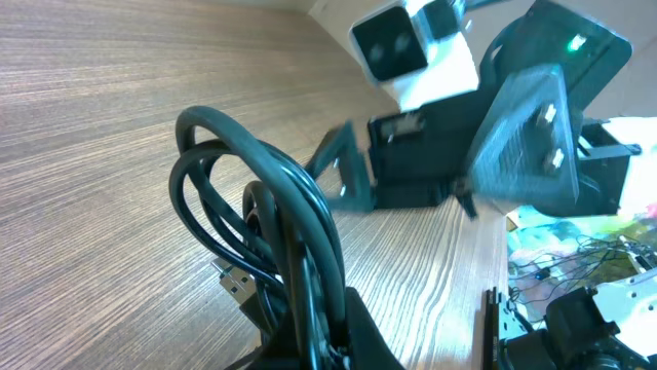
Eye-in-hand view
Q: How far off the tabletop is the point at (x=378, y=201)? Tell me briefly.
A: Its height is 6 inches.
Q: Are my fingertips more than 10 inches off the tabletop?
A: no
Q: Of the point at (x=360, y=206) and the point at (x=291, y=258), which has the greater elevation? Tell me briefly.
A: It's the point at (x=291, y=258).
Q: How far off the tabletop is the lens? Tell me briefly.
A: It's 11 inches up.
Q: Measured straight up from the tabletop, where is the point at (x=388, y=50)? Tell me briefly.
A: Its height is 9 inches.
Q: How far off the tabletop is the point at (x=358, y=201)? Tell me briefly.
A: Its height is 6 inches.
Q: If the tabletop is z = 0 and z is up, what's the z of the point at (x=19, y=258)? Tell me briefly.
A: It's 0 inches up.
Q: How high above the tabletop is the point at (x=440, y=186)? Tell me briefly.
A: It's 8 inches up.
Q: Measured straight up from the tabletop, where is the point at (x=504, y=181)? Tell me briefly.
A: It's 10 inches up.
